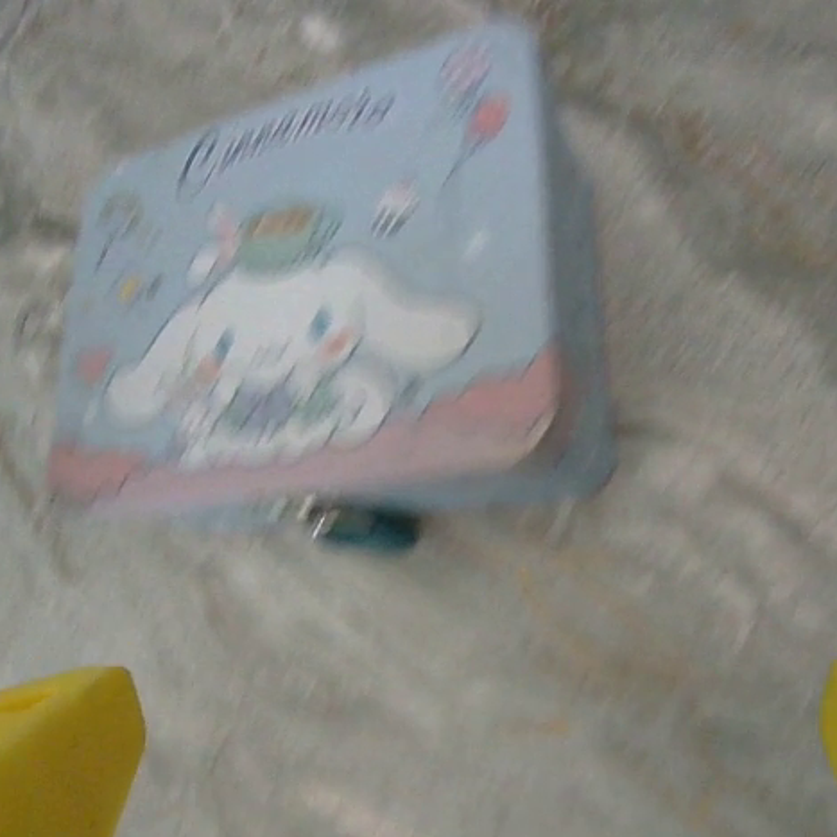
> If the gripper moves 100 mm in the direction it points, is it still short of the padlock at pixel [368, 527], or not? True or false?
True
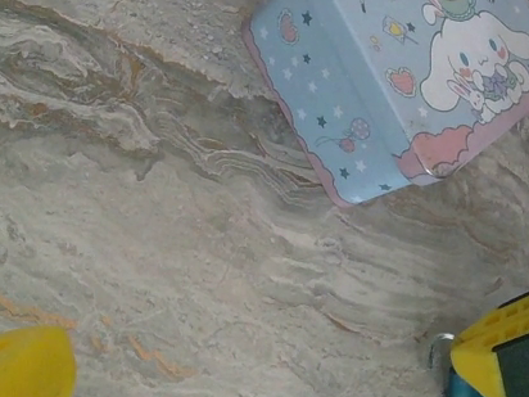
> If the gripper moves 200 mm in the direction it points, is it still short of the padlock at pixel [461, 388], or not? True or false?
False
